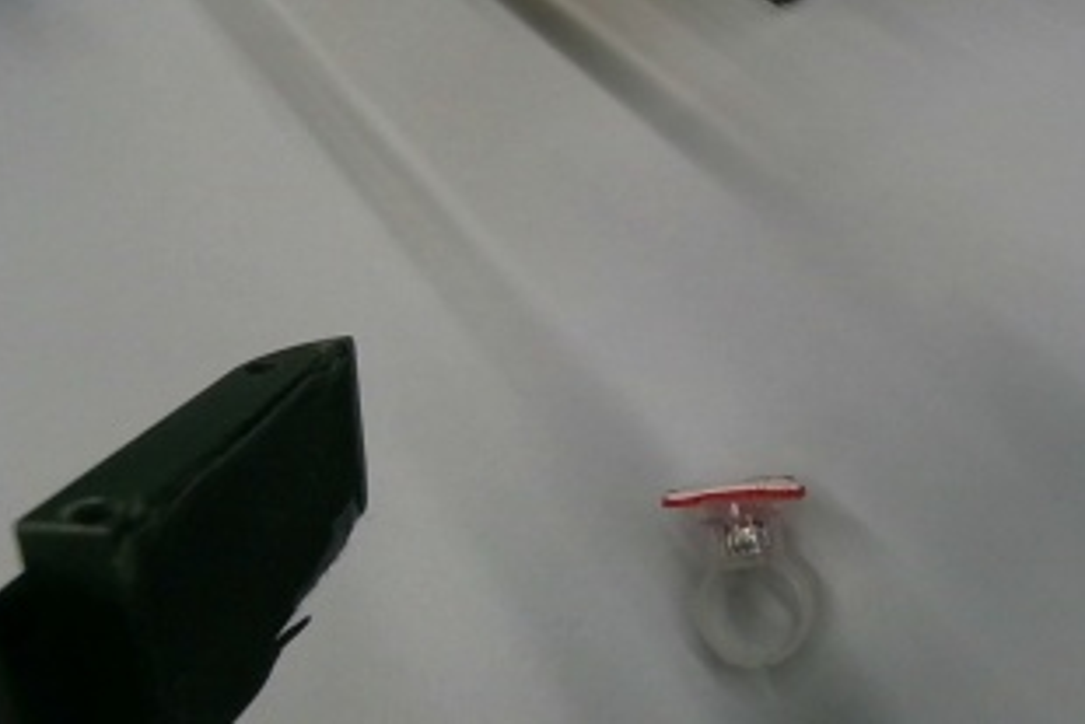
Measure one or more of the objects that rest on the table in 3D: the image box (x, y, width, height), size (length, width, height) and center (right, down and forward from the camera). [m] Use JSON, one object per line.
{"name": "clear plastic ring", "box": [662, 476, 154, 192], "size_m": [0.028, 0.022, 0.018], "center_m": [0.036, 0.037, 0.132]}

